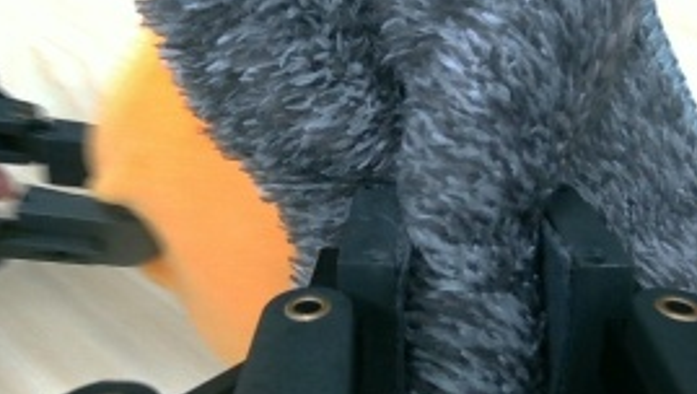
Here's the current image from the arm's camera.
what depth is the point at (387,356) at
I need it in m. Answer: Estimated at 0.077 m.
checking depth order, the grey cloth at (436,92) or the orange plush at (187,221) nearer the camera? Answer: It's the grey cloth.
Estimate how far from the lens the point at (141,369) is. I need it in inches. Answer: That's 9.5 in.
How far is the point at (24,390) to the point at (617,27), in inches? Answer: approx 10.2 in
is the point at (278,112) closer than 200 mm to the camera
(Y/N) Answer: Y
